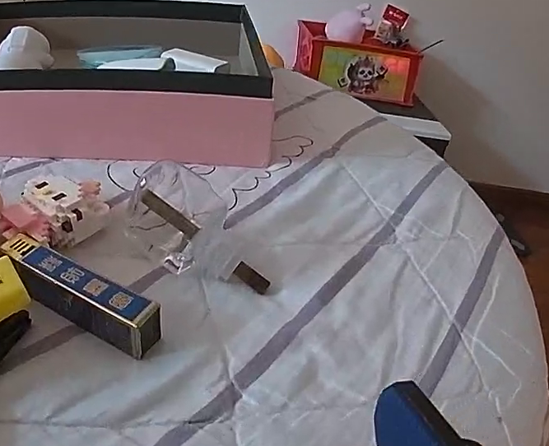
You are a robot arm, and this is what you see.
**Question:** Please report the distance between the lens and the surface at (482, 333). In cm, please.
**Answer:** 22 centimeters

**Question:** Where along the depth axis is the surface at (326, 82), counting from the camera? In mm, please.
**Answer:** 1343 millimeters

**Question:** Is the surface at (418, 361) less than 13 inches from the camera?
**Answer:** Yep

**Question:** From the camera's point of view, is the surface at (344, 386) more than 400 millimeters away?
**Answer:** Nope

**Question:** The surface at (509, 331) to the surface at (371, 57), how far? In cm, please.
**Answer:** 121 centimeters

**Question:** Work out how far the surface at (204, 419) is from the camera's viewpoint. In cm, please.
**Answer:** 16 centimeters

